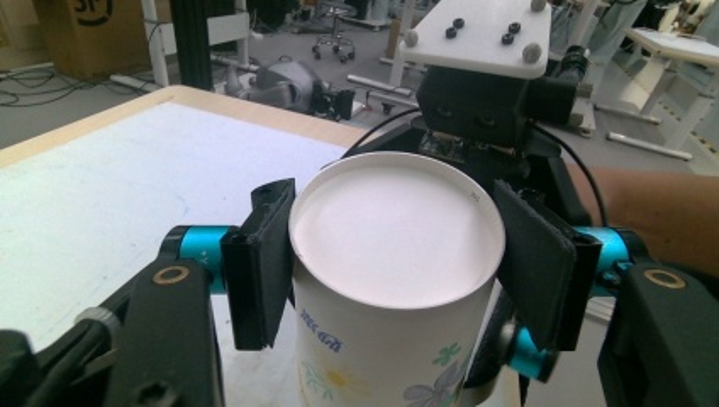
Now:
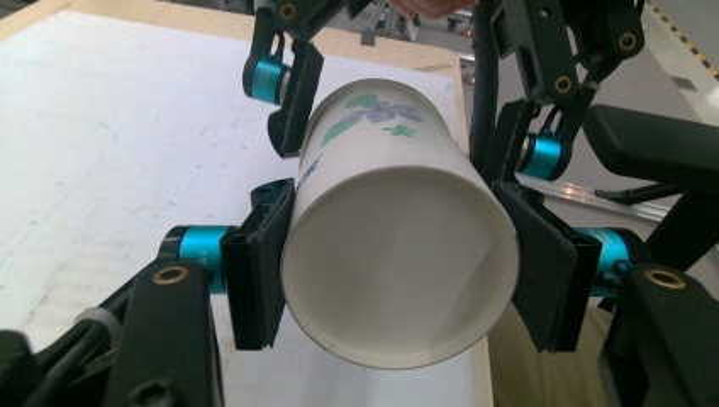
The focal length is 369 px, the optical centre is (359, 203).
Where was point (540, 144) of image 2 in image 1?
hidden
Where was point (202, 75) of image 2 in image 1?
[269, 164]
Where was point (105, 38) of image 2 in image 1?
[195, 126]
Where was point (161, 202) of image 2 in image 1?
hidden
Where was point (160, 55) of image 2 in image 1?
[236, 143]
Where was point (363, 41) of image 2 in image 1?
hidden
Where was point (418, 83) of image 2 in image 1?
hidden
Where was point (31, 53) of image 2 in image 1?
[135, 133]
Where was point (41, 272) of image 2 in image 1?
hidden
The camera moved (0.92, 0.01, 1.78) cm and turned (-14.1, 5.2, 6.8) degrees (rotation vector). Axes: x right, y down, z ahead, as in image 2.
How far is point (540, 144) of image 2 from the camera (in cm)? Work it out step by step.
Same point in image 1: hidden, so can't triangulate
Depth ~ 12.8 cm
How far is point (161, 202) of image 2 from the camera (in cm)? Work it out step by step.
Same point in image 1: hidden, so can't triangulate
Depth ~ 27.8 cm
